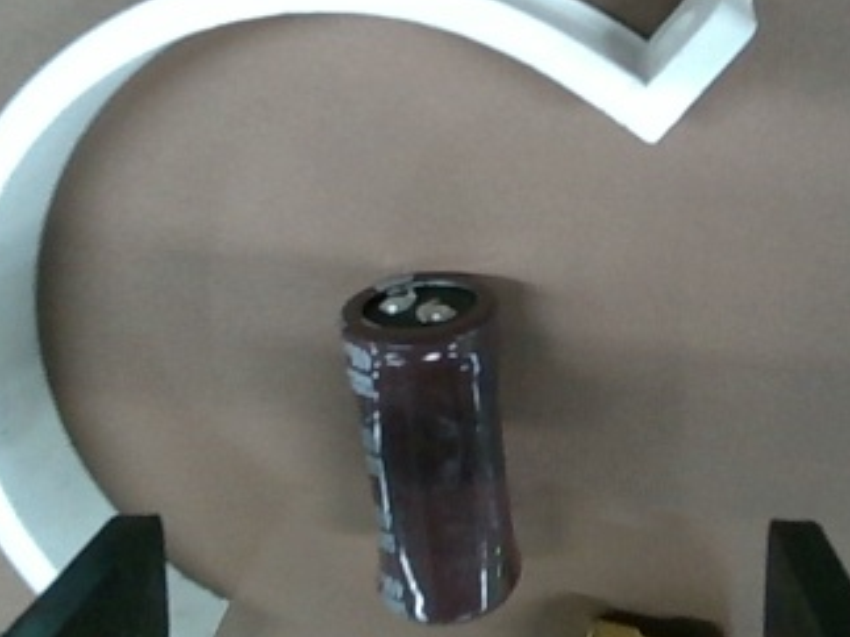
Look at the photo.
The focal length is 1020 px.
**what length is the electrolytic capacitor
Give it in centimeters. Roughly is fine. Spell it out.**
seven centimetres

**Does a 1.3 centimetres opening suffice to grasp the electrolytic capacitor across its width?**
no

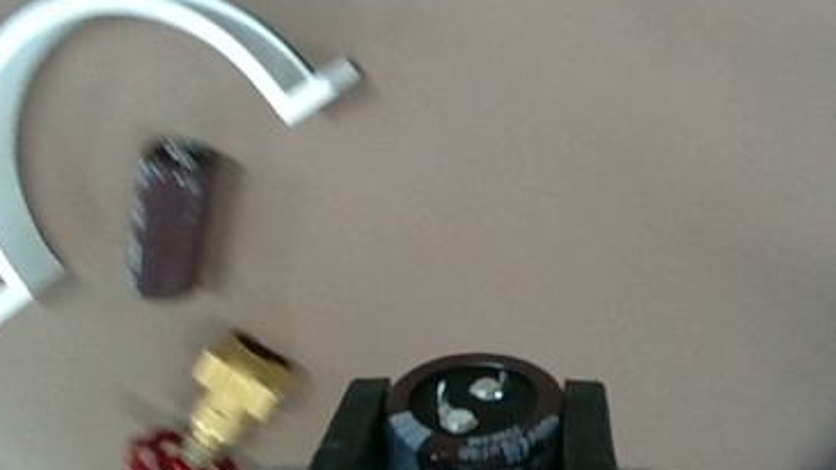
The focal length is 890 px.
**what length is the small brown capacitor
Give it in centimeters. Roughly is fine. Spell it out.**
seven centimetres

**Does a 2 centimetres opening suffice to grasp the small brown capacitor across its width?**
no

